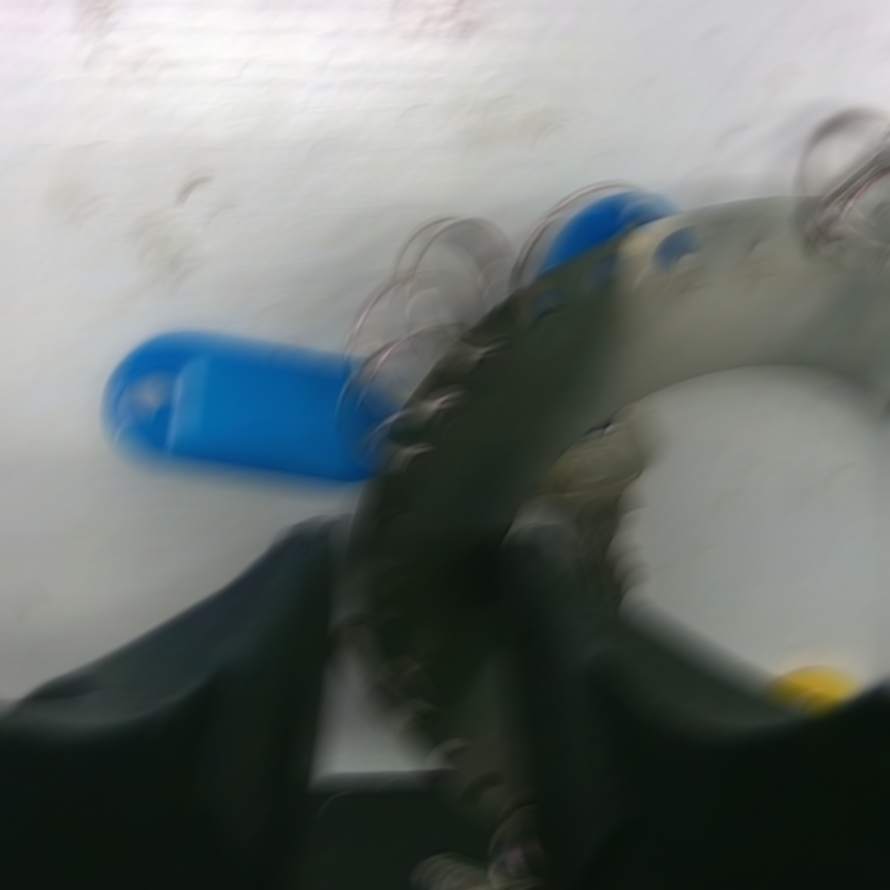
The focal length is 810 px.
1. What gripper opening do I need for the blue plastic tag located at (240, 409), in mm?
I'd say 22 mm.
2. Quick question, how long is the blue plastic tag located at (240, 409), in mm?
It's 41 mm long.
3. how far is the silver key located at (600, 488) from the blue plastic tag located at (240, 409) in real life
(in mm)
About 64 mm apart.
